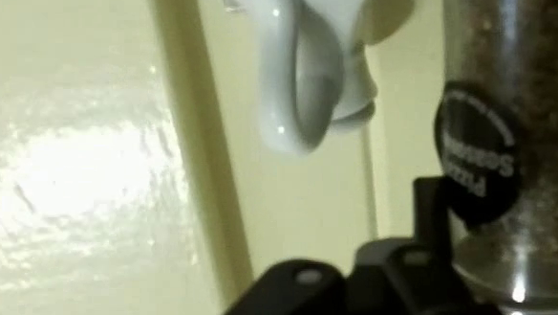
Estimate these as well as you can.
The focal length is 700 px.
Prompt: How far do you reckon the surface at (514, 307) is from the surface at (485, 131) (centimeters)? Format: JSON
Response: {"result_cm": 3.9}

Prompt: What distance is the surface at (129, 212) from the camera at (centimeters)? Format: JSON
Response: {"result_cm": 25.2}

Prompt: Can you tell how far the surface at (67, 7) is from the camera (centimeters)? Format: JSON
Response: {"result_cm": 21.7}

